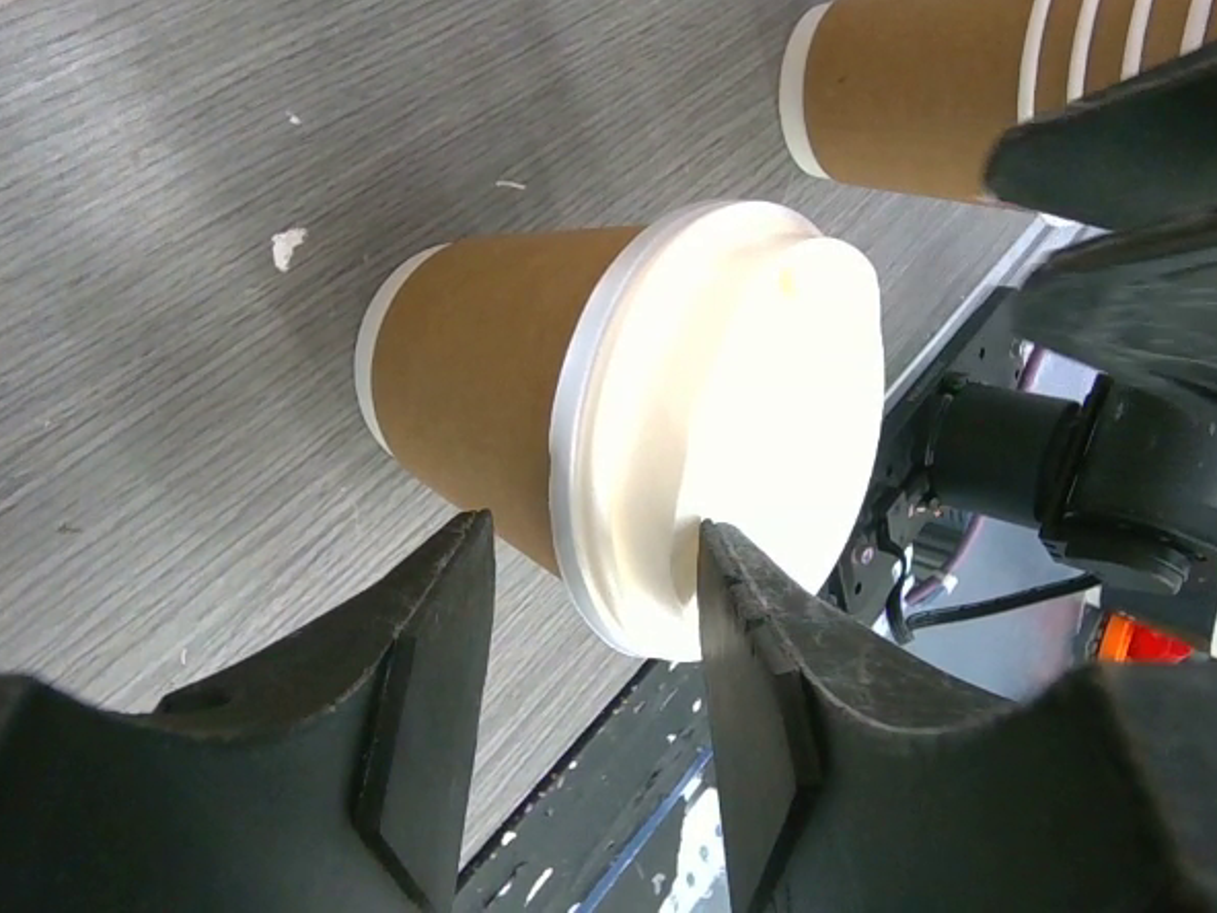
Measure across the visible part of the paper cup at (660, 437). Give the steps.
Physical span ≈ 10.0 cm
Opposite edges: (415, 472), (881, 406)
Span in pixels = sqrt((881 - 415)^2 + (472 - 406)^2) = 471 px
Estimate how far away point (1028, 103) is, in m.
0.241
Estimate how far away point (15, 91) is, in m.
0.154
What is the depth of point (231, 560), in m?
0.200
